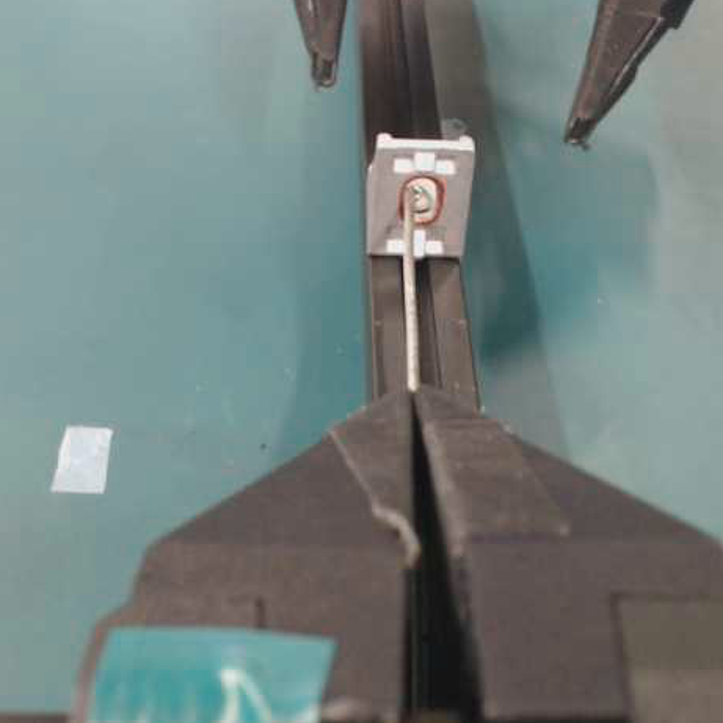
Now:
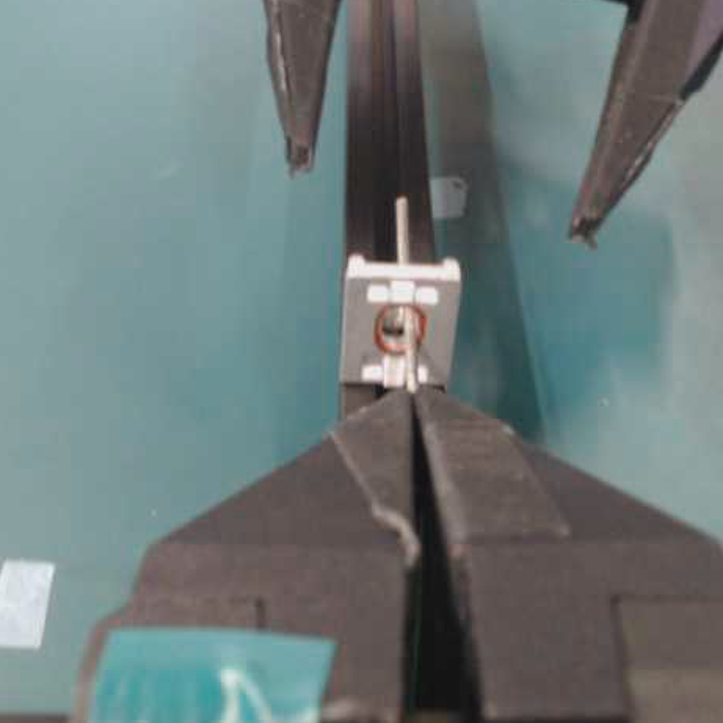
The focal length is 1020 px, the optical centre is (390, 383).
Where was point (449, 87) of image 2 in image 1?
[447, 44]
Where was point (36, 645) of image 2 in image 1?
[100, 491]
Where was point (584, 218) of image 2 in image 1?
[578, 120]
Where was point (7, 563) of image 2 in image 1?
[68, 428]
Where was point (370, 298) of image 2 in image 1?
[396, 170]
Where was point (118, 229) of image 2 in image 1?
[151, 160]
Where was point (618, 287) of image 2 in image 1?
[607, 209]
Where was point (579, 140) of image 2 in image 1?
[568, 88]
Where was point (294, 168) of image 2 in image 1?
[318, 84]
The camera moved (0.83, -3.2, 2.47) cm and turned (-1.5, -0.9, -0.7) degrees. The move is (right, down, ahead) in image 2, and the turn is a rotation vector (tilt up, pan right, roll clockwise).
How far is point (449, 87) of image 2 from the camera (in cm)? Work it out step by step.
Same point in image 1: (447, 44)
Lens distortion: small
Corrected for the turn = (447, 44) rotated by (1.5, 0.9, 0.7) degrees = (468, 15)
Disparity in y = 15 - 87 = -72 px
Pixels from centre = 15 - 383 = -368 px
Depth = (focal length * move down - pixels from centre * move ahead) / disparity = (1020 * (-3.2) - (-368) * 2.47) / (-72) = (-3264 - (-908.96)) / (-72) = -2355.04 / (-72) = 32.7 cm
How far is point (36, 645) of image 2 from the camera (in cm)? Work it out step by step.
Same point in image 1: (100, 491)
Lens distortion: small
Corrected for the turn = (100, 491) rotated by (1.5, 0.9, 0.7) degrees = (117, 460)
Disparity in y = 460 - 645 = -185 px
Pixels from centre = 460 - 383 = 77 px
Depth = (focal length * move down - pixels from centre * move ahead) / disparity = (1020 * (-3.2) - 77 * 2.47) / (-185) = (-3264 - 190.19) / (-185) = -3454.19 / (-185) = 18.7 cm
